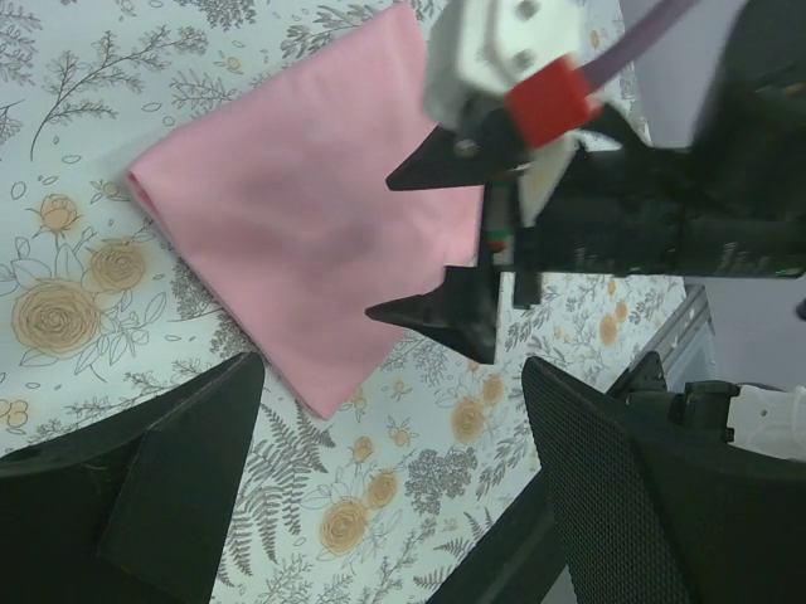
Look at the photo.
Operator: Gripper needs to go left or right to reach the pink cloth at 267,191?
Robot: left
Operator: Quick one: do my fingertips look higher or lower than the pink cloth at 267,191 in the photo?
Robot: lower
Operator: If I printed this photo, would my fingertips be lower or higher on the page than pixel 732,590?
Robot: higher
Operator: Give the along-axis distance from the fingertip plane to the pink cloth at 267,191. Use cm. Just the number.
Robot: 18.1
